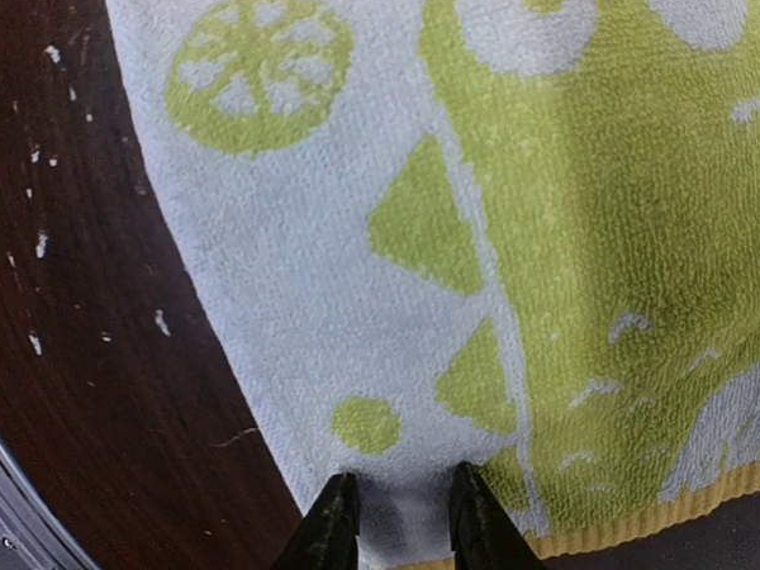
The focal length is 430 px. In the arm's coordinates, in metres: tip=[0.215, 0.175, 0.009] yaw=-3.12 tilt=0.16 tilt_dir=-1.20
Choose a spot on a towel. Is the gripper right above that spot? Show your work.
Towel: at (476, 202)
Going straight down, the gripper lands at: (404, 493)
Gap right in the picture ≈ 0.012 m
Gap up in the picture ≈ 0.069 m
Picture right, in the arm's axes = (cos(yaw), sin(yaw)) = (cos(-3.12), sin(-3.12)) = (-1.000, -0.022)
Picture up, in the arm's axes = (-sin(yaw), cos(yaw)) = (0.022, -1.000)
Move = gap right × picture right + gap up × picture up = 0.012 × (-1.000, -0.022) + 0.069 × (0.022, -1.000) = (-0.010, -0.069) m
Goal = tip + move = (0.215, 0.175) + (-0.010, -0.069) = (0.205, 0.106) m
Length of the move = √((-0.010)² + (-0.069)²) = 0.070 m
Lined up (within 0.02 m)? 0.070 ≥ 0.02, so no
